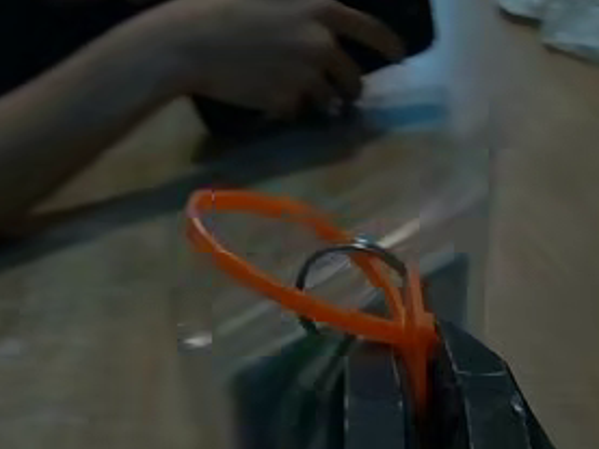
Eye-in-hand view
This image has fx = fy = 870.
Does the gap between the lens and the spot at pixel (440, 378) exceed 5 cm? Answer yes or no.
yes
Estimate depth: the spot at pixel (141, 268). Tell me briefly.
The camera is 45.6 cm from the spot at pixel (141, 268).
In this image, which is closer: the spot at pixel (171, 20) or the spot at pixel (513, 234)? Tell me briefly.
Going with the spot at pixel (513, 234).
Which lies at the greater depth: the spot at pixel (63, 294) or the spot at pixel (171, 417)? Tell me briefly.
The spot at pixel (63, 294) is further away.
Range to the spot at pixel (474, 3)? Tell me briefly.
Depth: 71.2 cm.
